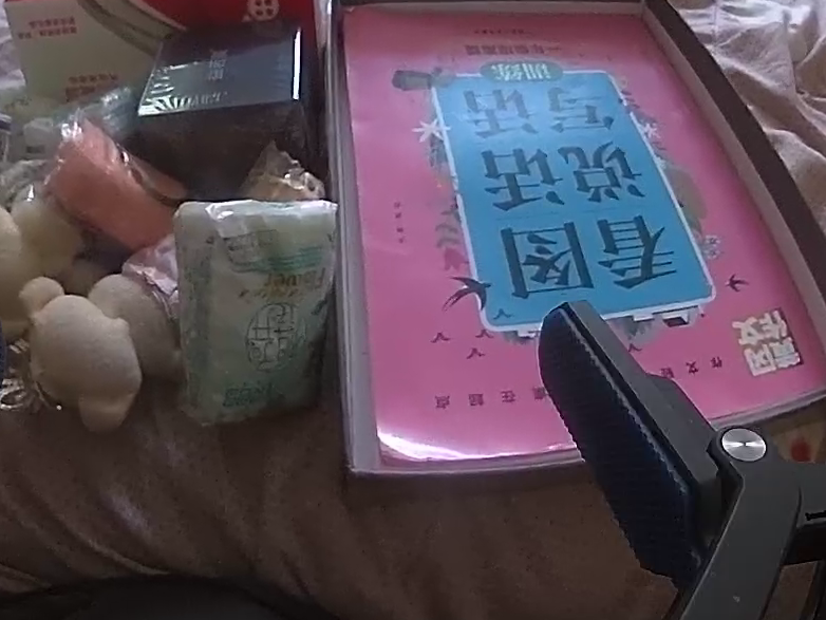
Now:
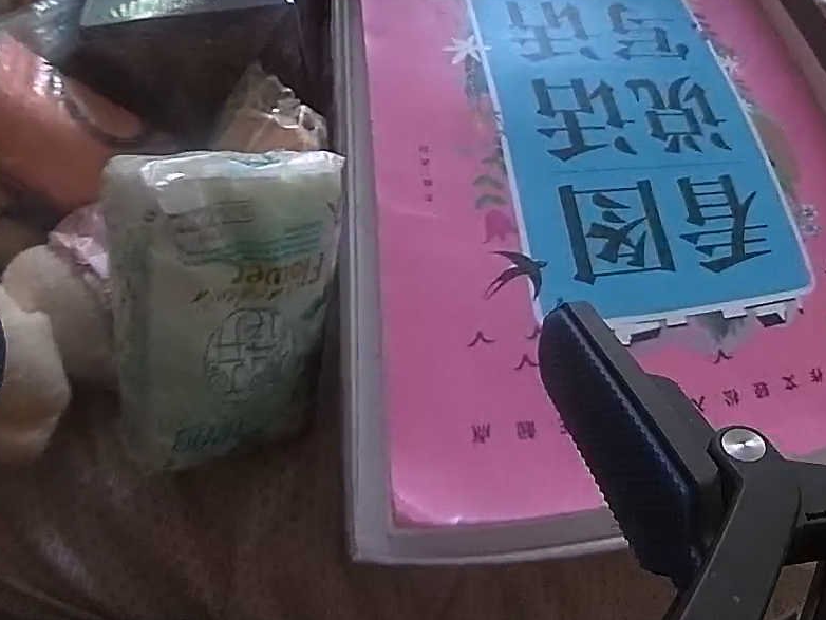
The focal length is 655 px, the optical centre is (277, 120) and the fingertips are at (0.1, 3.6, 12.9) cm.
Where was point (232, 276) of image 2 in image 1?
[265, 280]
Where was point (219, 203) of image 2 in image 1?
[256, 231]
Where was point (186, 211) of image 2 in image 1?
[235, 236]
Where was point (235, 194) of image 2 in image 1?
[265, 226]
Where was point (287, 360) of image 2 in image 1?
[302, 342]
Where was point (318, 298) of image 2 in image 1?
[322, 300]
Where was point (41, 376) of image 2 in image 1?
[121, 363]
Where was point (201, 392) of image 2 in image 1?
[243, 362]
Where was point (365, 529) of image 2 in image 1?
[360, 465]
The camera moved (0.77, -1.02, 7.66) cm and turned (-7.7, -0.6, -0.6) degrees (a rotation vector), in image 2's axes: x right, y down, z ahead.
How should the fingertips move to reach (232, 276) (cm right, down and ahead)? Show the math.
Match in image 1: (265, 280)
Lens distortion: small
Without the rotation = (265, 280) rotated by (7.7, 0.6, 0.6) degrees = (271, 189)
Disparity in y = 189 − 276 = -87 px
Pixels from centre = 189 − 120 = 69 px
Depth = (focal length × move down − pixels from centre × move ahead) / disparity = (655 × (-1.02) − 69 × 7.66) / (-87) = (-668.1 − 528.54) / (-87) = -1196.64 / (-87) = 13.8 cm
Right of the camera = (x − centre x) × depth / focal length = (232 − 277) × 13.8 / 655 = -0.9 cm
Down from the camera = (y − centre y) × depth / focal length = (276 − 120) × 13.8 / 655 = 3.3 cm
Offset = (right, down, depth) − fingertips = (-0.9, 3.3, 13.8) − (0.1, 3.6, 12.9) = (-1.0, -0.3, 0.9) cm
Would closing now pinch that exact spot? maybe
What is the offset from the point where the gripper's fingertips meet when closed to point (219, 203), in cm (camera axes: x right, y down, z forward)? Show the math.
Match in image 1: (256, 231)
Lens distortion: small
Without the rotation = (256, 231) rotated by (7.7, 0.6, 0.6) degrees = (262, 142)
Disparity in y = 142 − 203 = -61 px
Pixels from centre = 142 − 120 = 22 px
Depth = (focal length × move down − pixels from centre × move ahead) / disparity = (655 × (-1.02) − 22 × 7.66) / (-61) = (-668.1 − 168.52) / (-61) = -836.62 / (-61) = 13.7 cm
Right of the camera = (x − centre x) × depth / focal length = (219 − 277) × 13.7 / 655 = -1.2 cm
Down from the camera = (y − centre y) × depth / focal length = (203 − 120) × 13.7 / 655 = 1.7 cm
Offset = (right, down, depth) − fingertips = (-1.2, 1.7, 13.7) − (0.1, 3.6, 12.9) = (-1.3, -1.9, 0.8) cm
Would closing now pinch that exact spot? maybe
